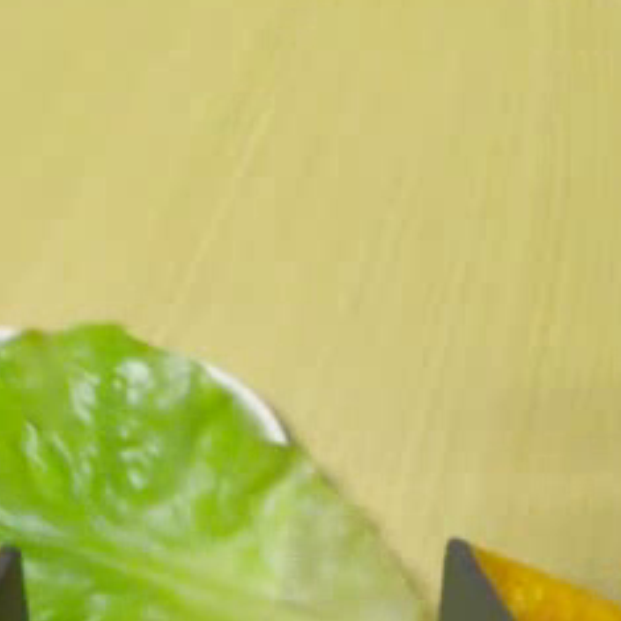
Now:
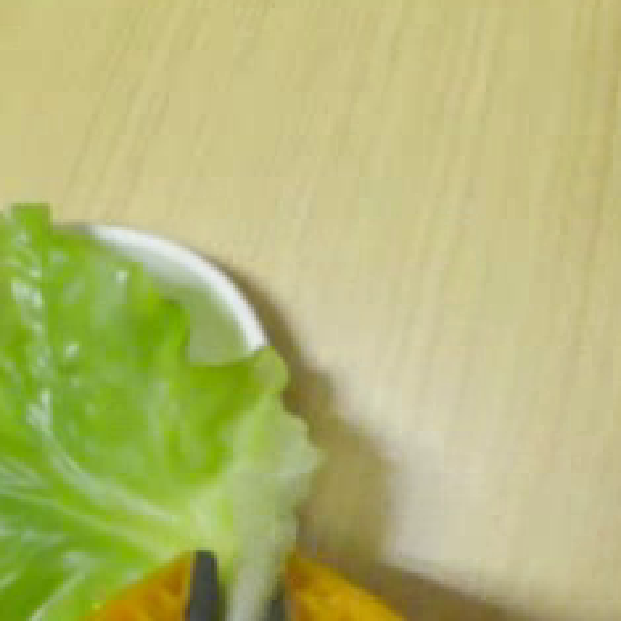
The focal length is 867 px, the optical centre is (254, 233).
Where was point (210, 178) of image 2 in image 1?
[247, 328]
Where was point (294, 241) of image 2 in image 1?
[313, 381]
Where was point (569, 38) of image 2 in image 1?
[523, 249]
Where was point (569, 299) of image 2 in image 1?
[516, 433]
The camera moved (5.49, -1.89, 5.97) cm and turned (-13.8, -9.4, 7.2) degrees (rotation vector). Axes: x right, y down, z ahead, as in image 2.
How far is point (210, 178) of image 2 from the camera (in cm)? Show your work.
In image 1: (247, 328)
Lens distortion: too large to triangulate
Depth ≈ 21.7 cm
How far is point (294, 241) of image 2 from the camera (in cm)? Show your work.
In image 1: (313, 381)
Lens distortion: too large to triangulate
Depth ≈ 20.3 cm
